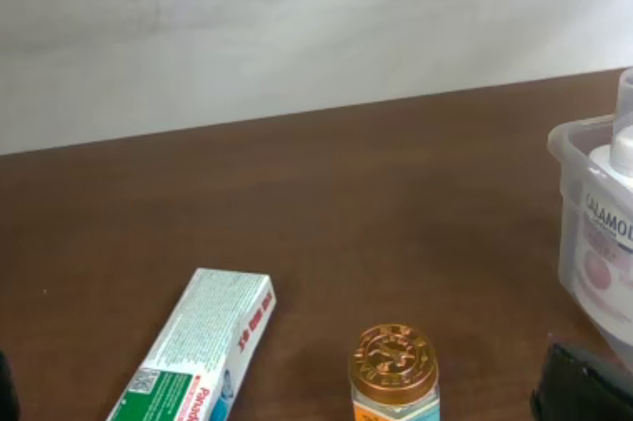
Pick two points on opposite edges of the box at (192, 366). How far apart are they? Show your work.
True size ≈ 5.4 cm
Opposite edges: (150, 349), (241, 386)
Size in pixels = √((241 - 150)² + (386 - 349)²) = 98 px
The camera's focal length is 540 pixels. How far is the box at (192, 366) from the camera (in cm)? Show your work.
Distance from the camera = focal length · true size / size in pixels = 540 · 5.4 / 98 = 29.8 cm
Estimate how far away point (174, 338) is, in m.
0.30
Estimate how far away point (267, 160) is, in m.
0.54
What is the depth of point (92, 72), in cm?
61.3
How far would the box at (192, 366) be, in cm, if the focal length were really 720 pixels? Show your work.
Distance from the camera = focal length · true size / size in pixels = 720 · 5.4 / 98 = 39.7 cm
